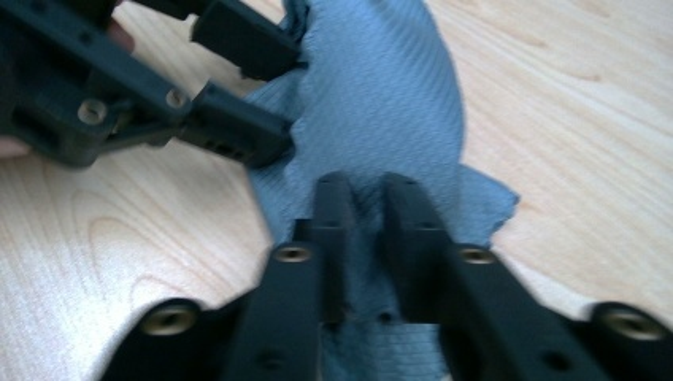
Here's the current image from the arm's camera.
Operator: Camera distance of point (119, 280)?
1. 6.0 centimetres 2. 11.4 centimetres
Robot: 2
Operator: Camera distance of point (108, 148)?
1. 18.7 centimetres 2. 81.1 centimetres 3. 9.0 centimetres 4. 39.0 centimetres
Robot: 3
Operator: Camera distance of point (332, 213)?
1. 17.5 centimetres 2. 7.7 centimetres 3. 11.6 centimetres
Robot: 2
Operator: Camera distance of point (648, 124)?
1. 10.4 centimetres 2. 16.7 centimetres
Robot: 2
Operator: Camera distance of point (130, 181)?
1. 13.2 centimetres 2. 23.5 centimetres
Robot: 1
